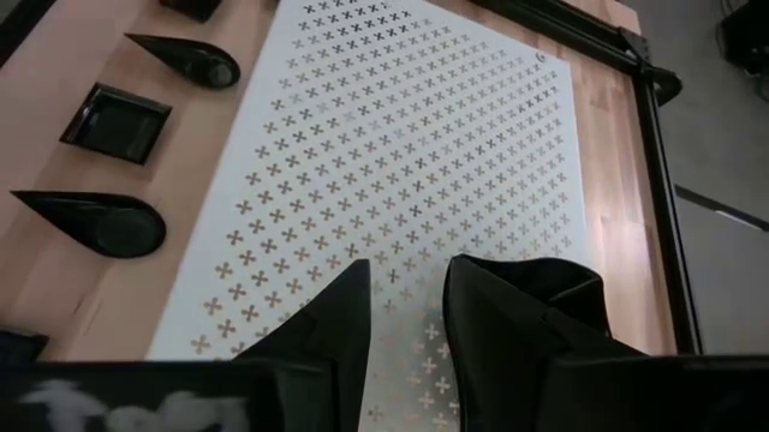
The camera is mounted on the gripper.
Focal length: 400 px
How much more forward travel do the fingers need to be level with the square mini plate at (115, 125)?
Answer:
9.2 inches.
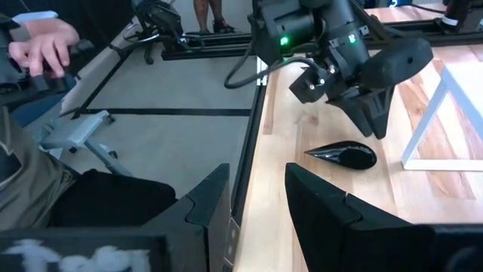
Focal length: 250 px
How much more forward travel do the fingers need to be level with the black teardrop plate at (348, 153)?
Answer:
8.3 inches.
